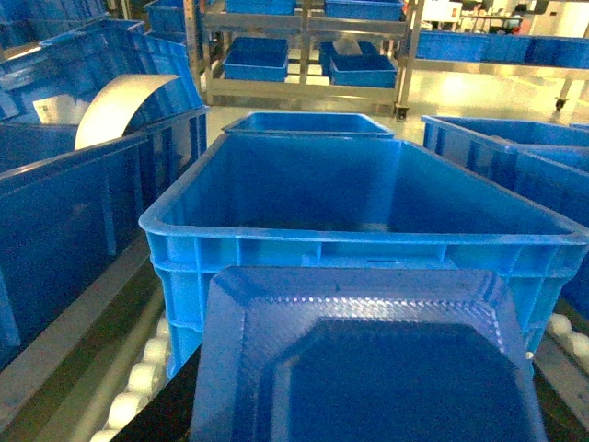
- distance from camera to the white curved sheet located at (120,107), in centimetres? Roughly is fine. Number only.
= 55
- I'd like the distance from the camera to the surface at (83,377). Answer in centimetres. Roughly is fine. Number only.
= 34
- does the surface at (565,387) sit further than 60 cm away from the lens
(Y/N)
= N.
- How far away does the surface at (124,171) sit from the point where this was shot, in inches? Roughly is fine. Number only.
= 21
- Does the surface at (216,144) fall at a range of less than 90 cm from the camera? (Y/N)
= Y.
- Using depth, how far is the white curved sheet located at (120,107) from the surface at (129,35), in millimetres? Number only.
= 202
